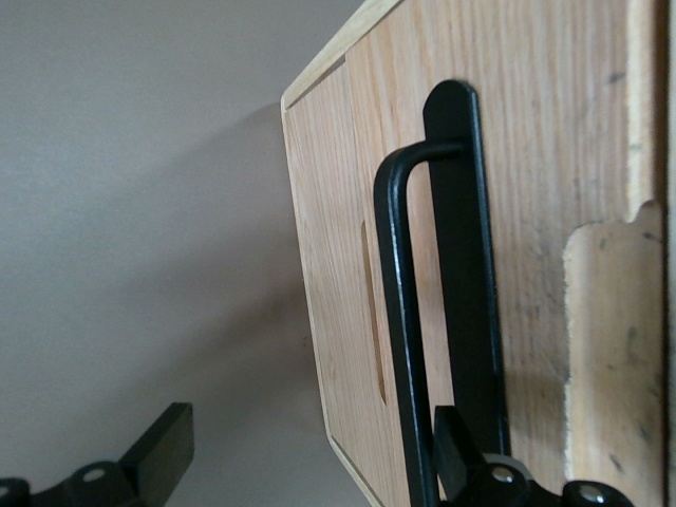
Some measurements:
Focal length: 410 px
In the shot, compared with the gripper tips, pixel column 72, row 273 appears higher.
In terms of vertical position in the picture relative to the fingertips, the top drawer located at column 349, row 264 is further up.
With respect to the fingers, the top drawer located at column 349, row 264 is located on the right.
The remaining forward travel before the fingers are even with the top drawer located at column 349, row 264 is 13 centimeters.
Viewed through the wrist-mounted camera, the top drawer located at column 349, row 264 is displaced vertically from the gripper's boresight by 3 centimeters up.
